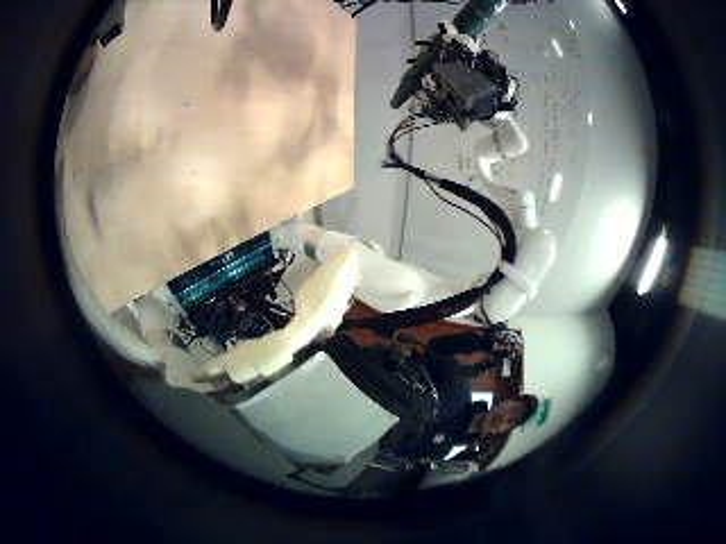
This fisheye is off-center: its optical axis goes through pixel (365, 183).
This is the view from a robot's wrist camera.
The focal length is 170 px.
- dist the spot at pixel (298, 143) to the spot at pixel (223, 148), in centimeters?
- 22 centimeters.
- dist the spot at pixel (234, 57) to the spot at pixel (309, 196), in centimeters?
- 44 centimeters.
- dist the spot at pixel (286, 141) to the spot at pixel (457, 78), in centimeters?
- 42 centimeters.
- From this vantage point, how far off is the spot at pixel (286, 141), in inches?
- 17 inches.
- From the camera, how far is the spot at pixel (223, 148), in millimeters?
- 282 millimeters.
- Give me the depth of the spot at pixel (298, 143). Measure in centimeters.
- 48 centimeters.
